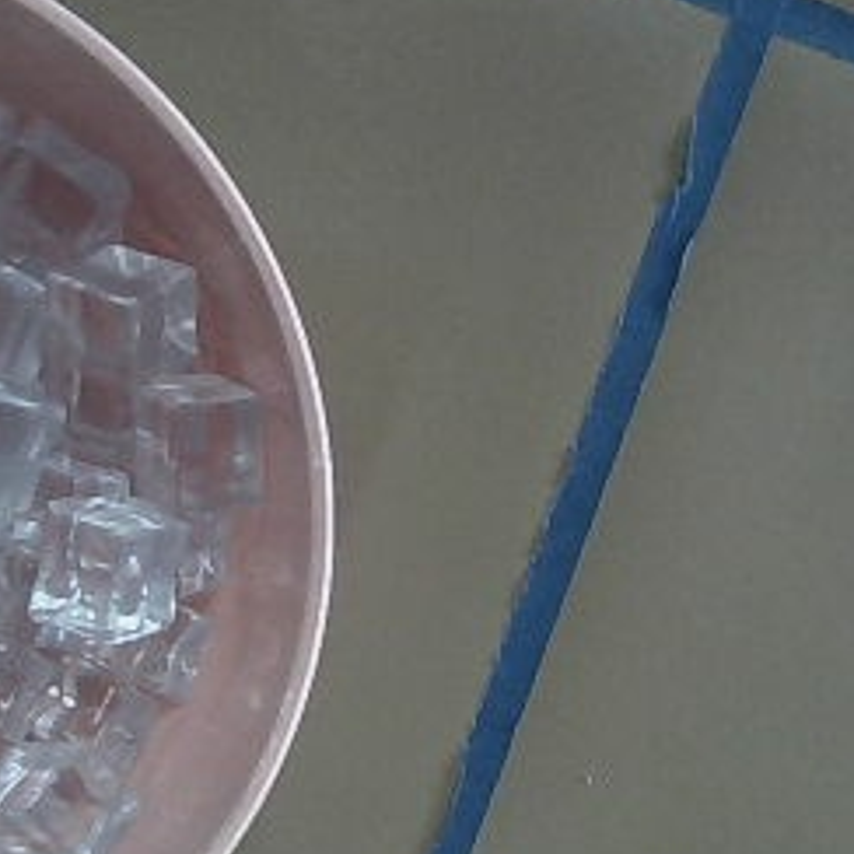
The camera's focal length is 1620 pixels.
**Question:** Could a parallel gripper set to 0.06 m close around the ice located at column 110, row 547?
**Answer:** yep

